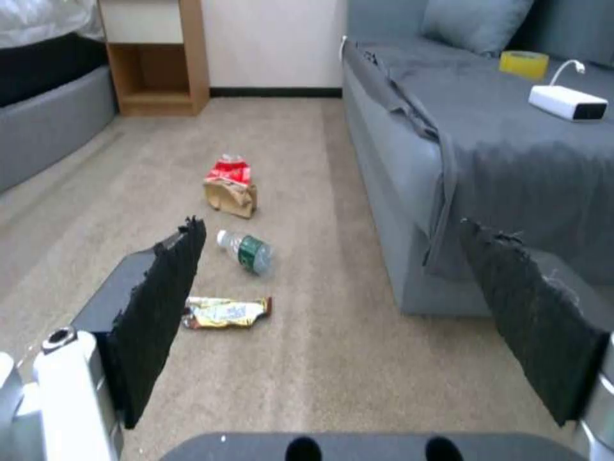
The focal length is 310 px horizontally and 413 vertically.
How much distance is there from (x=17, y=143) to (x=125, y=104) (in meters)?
0.621

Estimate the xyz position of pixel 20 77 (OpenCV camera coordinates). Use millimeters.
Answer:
(-1021, -410, 1097)

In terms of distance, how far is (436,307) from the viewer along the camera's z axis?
2.240 ft

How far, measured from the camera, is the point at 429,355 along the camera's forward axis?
0.625 m

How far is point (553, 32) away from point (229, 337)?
4.159 ft

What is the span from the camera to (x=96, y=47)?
1505mm

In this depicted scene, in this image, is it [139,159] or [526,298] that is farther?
[139,159]

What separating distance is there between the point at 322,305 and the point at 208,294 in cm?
26.6

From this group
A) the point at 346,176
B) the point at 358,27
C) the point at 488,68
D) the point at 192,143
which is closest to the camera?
the point at 488,68

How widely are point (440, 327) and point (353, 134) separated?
74.0 centimetres

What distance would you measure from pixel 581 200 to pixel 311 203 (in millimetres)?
686

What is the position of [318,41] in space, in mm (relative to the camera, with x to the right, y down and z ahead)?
(58, -837, 1821)

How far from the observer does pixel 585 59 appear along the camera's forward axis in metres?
0.983

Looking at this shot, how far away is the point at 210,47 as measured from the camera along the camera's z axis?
1824 mm

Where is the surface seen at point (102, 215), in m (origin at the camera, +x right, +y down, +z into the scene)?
(-0.635, -0.037, 0.953)

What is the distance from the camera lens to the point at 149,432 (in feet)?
1.665

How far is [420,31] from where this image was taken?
1.622 m

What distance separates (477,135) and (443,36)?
3.422 ft

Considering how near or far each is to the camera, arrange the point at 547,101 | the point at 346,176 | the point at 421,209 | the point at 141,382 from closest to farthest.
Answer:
the point at 141,382
the point at 421,209
the point at 547,101
the point at 346,176

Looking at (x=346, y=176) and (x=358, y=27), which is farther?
(x=358, y=27)

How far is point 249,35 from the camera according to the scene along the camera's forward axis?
5.919 feet

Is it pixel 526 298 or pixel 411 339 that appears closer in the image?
pixel 526 298

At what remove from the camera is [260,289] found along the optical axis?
74.8 centimetres
